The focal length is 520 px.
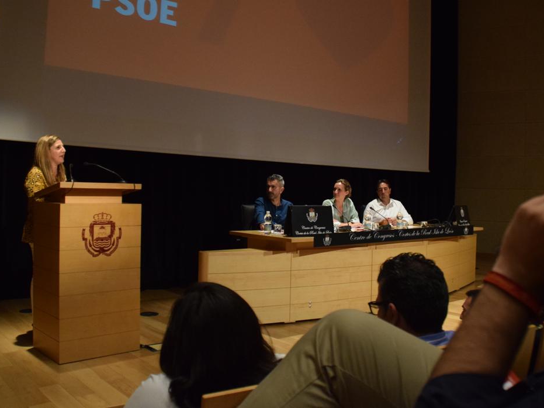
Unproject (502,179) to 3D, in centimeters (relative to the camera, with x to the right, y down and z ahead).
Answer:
(379, -41, 841)

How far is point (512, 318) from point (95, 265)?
3.12 metres

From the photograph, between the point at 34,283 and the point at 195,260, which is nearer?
the point at 34,283

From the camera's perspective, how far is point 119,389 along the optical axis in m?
2.85

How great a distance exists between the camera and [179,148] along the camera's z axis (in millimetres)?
4915

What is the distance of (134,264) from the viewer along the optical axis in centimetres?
352

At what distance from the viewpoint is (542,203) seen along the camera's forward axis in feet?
1.76

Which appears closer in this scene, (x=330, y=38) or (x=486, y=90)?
(x=330, y=38)

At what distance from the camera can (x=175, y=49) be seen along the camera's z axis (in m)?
4.78

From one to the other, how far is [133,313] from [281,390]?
2.81m

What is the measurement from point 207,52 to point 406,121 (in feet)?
10.2

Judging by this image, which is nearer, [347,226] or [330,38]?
[347,226]

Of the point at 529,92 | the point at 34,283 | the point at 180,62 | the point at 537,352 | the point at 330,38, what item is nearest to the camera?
the point at 537,352

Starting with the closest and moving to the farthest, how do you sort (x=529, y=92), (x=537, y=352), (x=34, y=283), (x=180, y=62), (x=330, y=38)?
(x=537, y=352), (x=34, y=283), (x=180, y=62), (x=330, y=38), (x=529, y=92)

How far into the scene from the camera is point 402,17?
22.1 ft

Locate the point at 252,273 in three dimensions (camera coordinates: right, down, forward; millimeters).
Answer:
(-147, 533, 4055)

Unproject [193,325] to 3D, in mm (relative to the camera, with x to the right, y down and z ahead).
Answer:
(-183, 285, 1246)

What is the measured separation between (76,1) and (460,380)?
4.51 m

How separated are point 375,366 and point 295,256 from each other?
11.1ft

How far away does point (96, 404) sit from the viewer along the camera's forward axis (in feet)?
8.71

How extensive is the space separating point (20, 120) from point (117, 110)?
0.76 meters

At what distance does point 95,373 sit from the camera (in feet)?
10.2

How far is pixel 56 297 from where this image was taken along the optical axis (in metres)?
3.23
